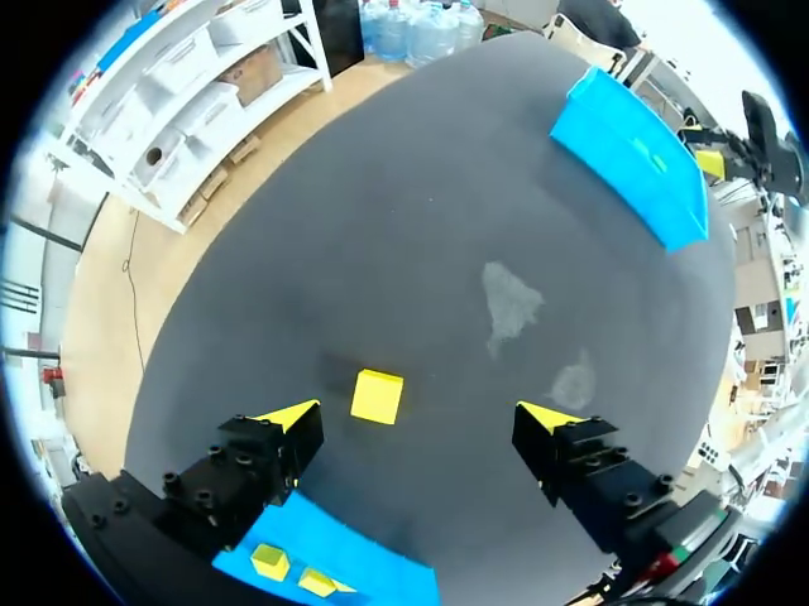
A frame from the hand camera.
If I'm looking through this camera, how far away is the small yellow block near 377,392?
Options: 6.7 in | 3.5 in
6.7 in

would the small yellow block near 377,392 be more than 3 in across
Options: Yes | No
No

